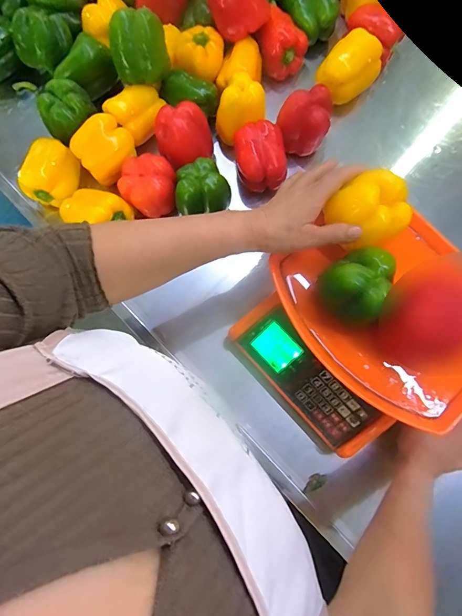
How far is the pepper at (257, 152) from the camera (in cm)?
55.2
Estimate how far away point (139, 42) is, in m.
0.49
